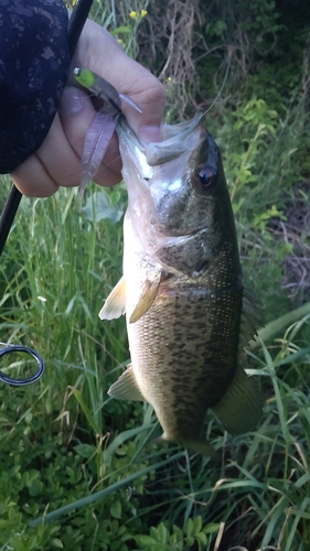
Please determine whether the largemouth bass at (182, 288) is closer to the camera than the soft plastic worm lure at (99, 122). (Y/N)
N
Estimate the camera's range to the spot at pixel (107, 176). Measure in centimeters.
52.5 centimeters from the camera.
Of the two, the spot at pixel (29, 139) and the spot at pixel (200, 301), which one is farther back?
the spot at pixel (200, 301)
What distance separates the spot at pixel (205, 175) from the camera, in centimeters?
Roughly 51.6 centimeters from the viewpoint.
What's the 3D distance the soft plastic worm lure at (99, 122) to the largemouth bass at (182, 288), in centimeters?
It's about 13.6 centimeters.
